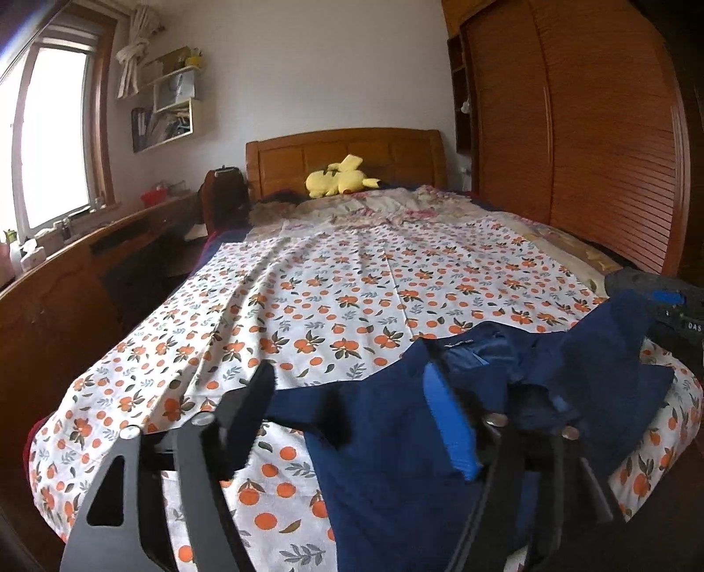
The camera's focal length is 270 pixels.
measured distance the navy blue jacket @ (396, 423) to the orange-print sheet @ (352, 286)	1.3 feet
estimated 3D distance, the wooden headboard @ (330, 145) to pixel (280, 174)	1.4 feet
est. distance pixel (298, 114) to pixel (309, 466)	7.0 feet
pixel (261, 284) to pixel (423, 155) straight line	5.8 feet
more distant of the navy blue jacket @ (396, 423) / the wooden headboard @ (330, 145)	The wooden headboard
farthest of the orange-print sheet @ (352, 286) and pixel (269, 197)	Pixel (269, 197)
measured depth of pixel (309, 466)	0.9 feet
